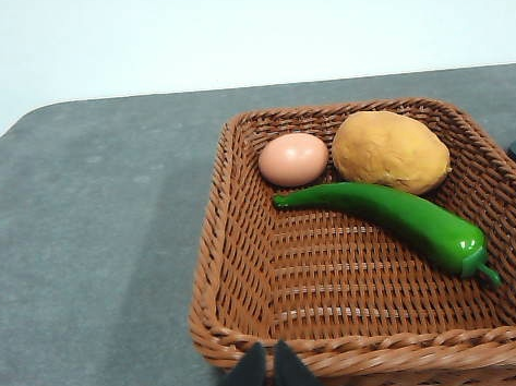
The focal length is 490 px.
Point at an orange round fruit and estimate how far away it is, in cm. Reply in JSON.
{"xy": [390, 151], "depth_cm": 35.9}
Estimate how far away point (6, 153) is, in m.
0.550
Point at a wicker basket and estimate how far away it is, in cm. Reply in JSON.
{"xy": [239, 290], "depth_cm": 26.5}
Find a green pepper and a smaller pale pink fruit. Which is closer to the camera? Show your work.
Green pepper: pixel (404, 217), depth ≈ 32.0 cm
Smaller pale pink fruit: pixel (295, 159), depth ≈ 39.7 cm
Comparison: 32.0 < 39.7
Closer to the camera: green pepper
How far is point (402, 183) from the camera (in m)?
0.361
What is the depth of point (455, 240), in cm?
29.2
